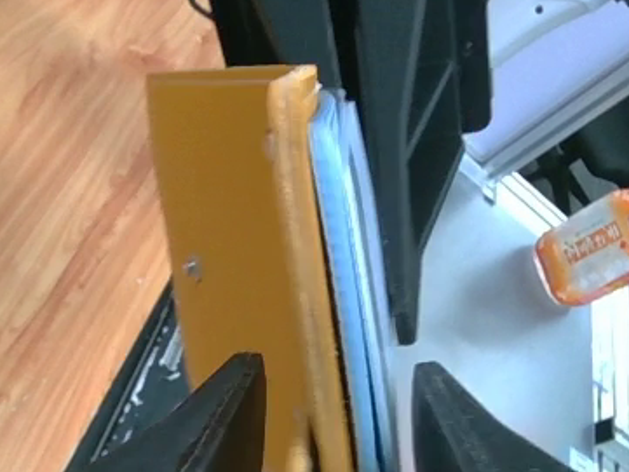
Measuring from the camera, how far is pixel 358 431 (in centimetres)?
12.7

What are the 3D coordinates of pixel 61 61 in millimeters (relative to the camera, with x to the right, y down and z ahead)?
(-208, -143, 630)

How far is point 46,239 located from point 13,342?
8.4cm

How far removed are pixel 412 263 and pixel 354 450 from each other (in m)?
0.045

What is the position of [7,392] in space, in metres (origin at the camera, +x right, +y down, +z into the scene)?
(-0.193, 0.099, 0.472)

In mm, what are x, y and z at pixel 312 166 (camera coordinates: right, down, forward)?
(0, -12, 129)

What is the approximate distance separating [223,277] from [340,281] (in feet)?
0.107

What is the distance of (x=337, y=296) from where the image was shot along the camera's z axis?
0.130 metres

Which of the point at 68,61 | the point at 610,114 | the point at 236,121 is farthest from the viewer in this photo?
the point at 610,114

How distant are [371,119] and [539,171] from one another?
2.620 meters

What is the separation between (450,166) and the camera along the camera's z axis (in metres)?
0.201

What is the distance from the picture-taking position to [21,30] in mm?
620

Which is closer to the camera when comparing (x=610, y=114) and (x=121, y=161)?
(x=121, y=161)

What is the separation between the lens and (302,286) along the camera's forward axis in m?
0.129

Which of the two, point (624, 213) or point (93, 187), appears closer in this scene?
point (93, 187)

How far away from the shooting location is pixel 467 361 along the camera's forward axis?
769 millimetres

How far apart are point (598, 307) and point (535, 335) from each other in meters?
0.174

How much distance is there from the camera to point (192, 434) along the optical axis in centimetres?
9.9

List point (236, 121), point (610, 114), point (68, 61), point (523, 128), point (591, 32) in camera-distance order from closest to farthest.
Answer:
1. point (236, 121)
2. point (68, 61)
3. point (591, 32)
4. point (523, 128)
5. point (610, 114)

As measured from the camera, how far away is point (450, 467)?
0.092 metres

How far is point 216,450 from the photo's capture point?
9.8 cm

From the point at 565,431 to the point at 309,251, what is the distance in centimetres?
77.1

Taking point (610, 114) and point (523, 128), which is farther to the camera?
point (610, 114)
